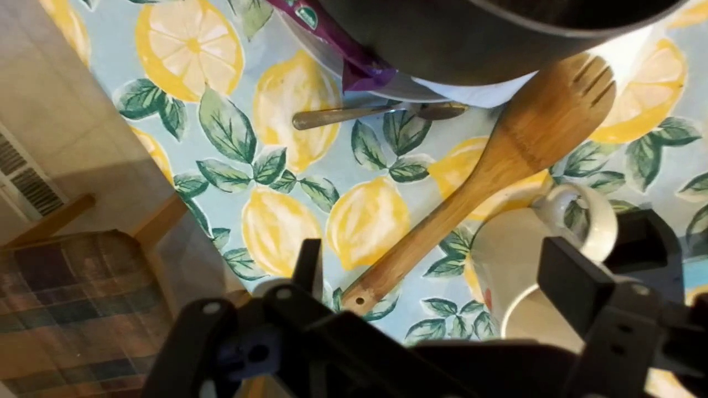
(1) Could you check if the spot at pixel x=272, y=361 is closer to the camera than 7.9 centimeters? Write 1 for yes and 0 for no.
Solution: 0
(2) closest to cam between the spot at pixel x=464, y=73 and the wooden fork at pixel x=469, y=188?
Solution: Closer: the spot at pixel x=464, y=73
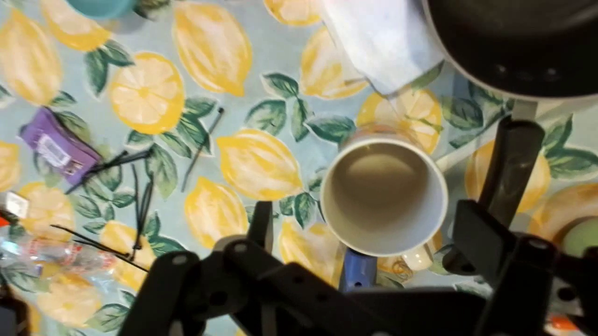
(3) Could you check if the mug at pixel x=384, y=196 is closer to the camera than 14 centimeters? Write 1 for yes and 0 for no.
Solution: 0
(4) closest to cam between the spot at pixel x=346, y=306 and the spot at pixel x=263, y=190?
Solution: Closer: the spot at pixel x=346, y=306
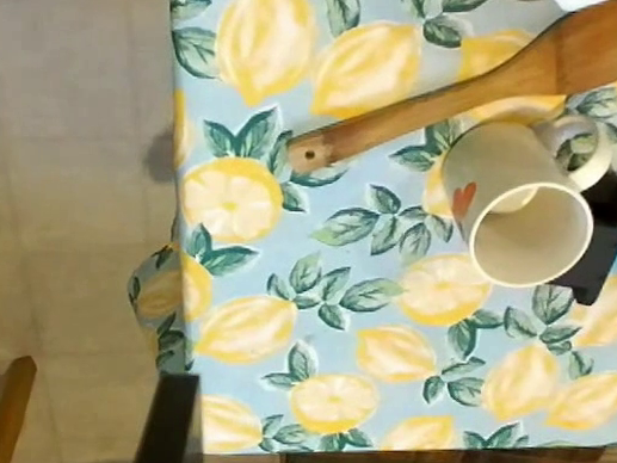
(5) Could you check if the wooden spatula at pixel x=508, y=80 is closer to the camera than 110 centimeters? Write 1 for yes and 0 for no.
Solution: 1
(6) closest to cam between the spot at pixel x=80, y=36 and the spot at pixel x=117, y=296?
Solution: Closer: the spot at pixel x=80, y=36
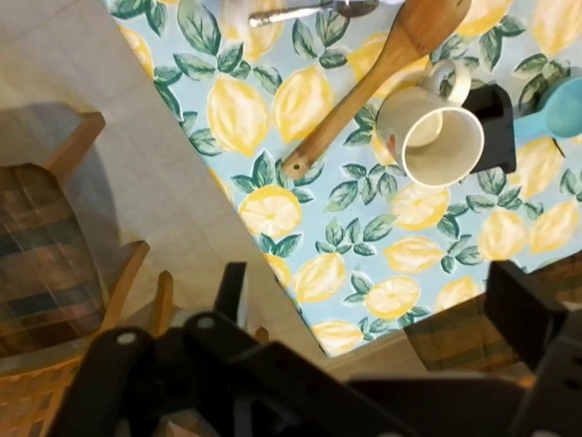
(7) Could you check if the teal measuring cup at pixel x=570, y=108 is closer to the camera than 40 centimeters? Write 1 for yes and 0 for no.
Solution: 0
(8) closest to cam between the mug at pixel x=431, y=136 and the spot at pixel x=158, y=280?
Solution: Closer: the mug at pixel x=431, y=136
